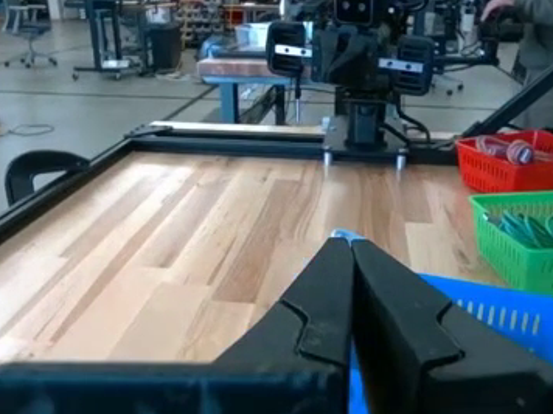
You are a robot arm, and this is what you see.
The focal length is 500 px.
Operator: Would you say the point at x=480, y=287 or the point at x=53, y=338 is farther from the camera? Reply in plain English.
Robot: When the point at x=480, y=287 and the point at x=53, y=338 are compared by camera distance, the farther is the point at x=53, y=338.
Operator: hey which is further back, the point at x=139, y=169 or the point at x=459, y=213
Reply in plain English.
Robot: Measured from the camera, the farther of the point at x=139, y=169 and the point at x=459, y=213 is the point at x=139, y=169.
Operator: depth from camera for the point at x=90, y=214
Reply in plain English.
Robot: The distance between the lens and the point at x=90, y=214 is 0.606 metres.
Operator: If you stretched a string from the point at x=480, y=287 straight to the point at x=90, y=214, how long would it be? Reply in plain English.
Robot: The point at x=90, y=214 lies at a distance from the point at x=480, y=287 of about 0.449 metres.
